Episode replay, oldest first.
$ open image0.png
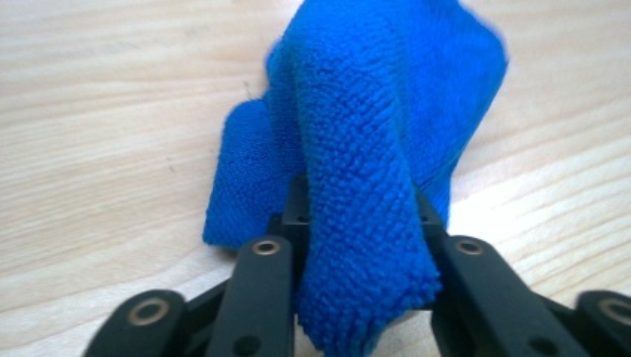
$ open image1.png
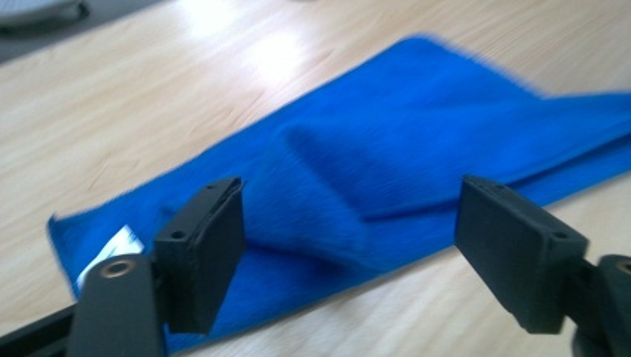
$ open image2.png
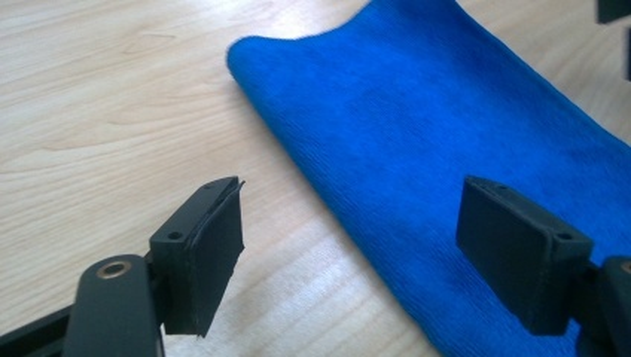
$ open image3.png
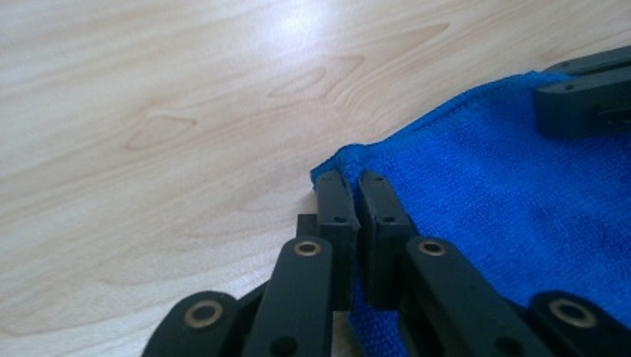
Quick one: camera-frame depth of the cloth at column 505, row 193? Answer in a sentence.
The cloth at column 505, row 193 is at a depth of 133 millimetres.
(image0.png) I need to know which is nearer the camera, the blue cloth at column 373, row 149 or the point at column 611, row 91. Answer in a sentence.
Looking at the blue cloth at column 373, row 149 and the point at column 611, row 91, the camera sits closer to the blue cloth at column 373, row 149.
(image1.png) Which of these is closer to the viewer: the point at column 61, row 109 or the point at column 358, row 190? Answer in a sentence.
Between the point at column 61, row 109 and the point at column 358, row 190, the one that comes first in depth is the point at column 358, row 190.
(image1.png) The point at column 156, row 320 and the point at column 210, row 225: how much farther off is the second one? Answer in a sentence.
The range offset of the point at column 210, row 225 beyond the point at column 156, row 320 is 23 millimetres.
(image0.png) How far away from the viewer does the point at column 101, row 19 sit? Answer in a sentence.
Seen from the camera, the point at column 101, row 19 lies at a depth of 197 millimetres.
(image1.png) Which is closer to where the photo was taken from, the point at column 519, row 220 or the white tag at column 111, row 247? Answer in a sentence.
The nearer to the camera, of the point at column 519, row 220 and the white tag at column 111, row 247, is the point at column 519, row 220.
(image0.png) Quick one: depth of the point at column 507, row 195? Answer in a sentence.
The distance from the camera to the point at column 507, row 195 is 145 millimetres.
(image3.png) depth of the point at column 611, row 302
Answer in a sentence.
Looking through the camera, the point at column 611, row 302 is about 109 millimetres away.
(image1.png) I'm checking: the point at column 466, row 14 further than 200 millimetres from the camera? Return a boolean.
true
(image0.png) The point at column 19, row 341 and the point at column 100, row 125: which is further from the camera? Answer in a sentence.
Out of the point at column 19, row 341 and the point at column 100, row 125, the one further from the camera is the point at column 100, row 125.
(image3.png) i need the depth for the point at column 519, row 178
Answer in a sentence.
In camera coordinates, the point at column 519, row 178 has a depth of 137 millimetres.
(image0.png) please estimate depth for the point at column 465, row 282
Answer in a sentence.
The distance between the lens and the point at column 465, row 282 is 61 millimetres.
